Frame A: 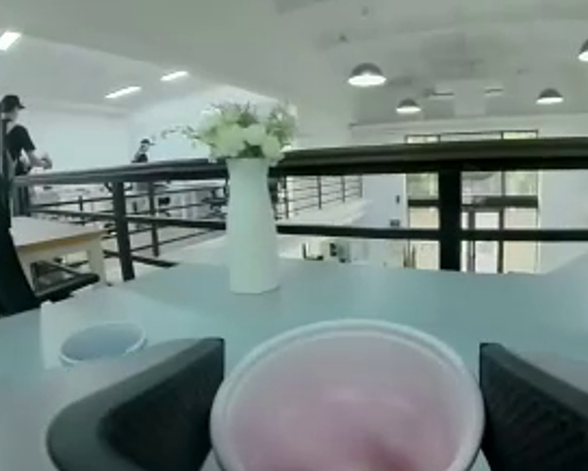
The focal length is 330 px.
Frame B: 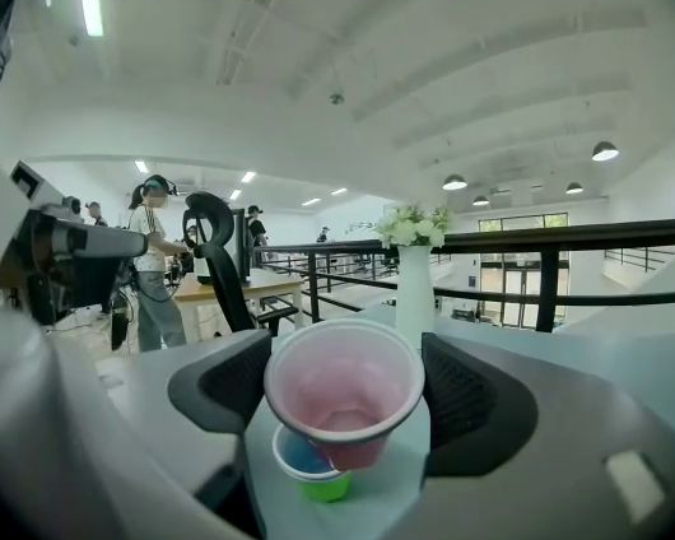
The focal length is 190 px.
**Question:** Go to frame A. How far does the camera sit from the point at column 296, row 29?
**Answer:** 496 cm.

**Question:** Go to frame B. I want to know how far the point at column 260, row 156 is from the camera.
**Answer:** 270 cm.

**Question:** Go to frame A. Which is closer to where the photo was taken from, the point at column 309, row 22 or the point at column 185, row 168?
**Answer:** The point at column 185, row 168.

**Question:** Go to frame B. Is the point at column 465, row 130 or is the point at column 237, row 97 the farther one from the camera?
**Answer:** The point at column 465, row 130.

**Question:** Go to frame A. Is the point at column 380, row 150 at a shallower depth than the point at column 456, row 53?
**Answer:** Yes.

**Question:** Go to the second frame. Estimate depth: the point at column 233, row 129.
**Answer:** 227 cm.

